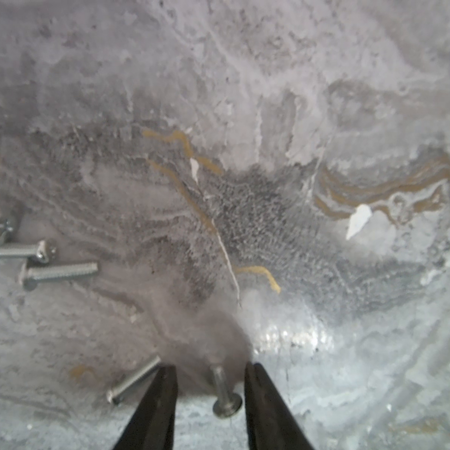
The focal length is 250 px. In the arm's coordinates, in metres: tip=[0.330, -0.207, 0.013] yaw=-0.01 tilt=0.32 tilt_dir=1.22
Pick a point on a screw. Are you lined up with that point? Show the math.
Screw: at (228, 404)
Going straight down, the gripper lands at: (210, 371)
Gap right in the picture: about 0.007 m
Gap up in the picture: about -0.014 m
Picture right, in the arm's axes = (cos(yaw), sin(yaw)) = (cos(-0.01), sin(-0.01)) = (1.000, -0.010)
Picture up, in the arm's axes = (-sin(yaw), cos(yaw)) = (0.010, 1.000)
Move = gap right * picture right + gap up * picture up = 0.007 * (1.000, -0.010) + (-0.014) * (0.010, 1.000) = (0.007, -0.014) m
New position = tip + move = (0.330, -0.207) + (0.007, -0.014) = (0.337, -0.221) m
Length of the move = sqrt(0.007^2 + (-0.014)^2) = 0.016 m
Lined up (within 0.02 m)? 0.016 < 0.02, so yes
